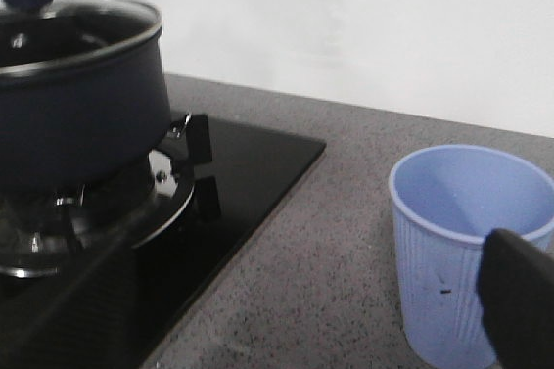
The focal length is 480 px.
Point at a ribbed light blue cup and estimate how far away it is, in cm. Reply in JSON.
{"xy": [455, 193], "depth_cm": 27.9}
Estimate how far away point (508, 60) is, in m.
0.482
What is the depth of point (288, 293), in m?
0.327
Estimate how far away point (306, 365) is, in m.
0.279
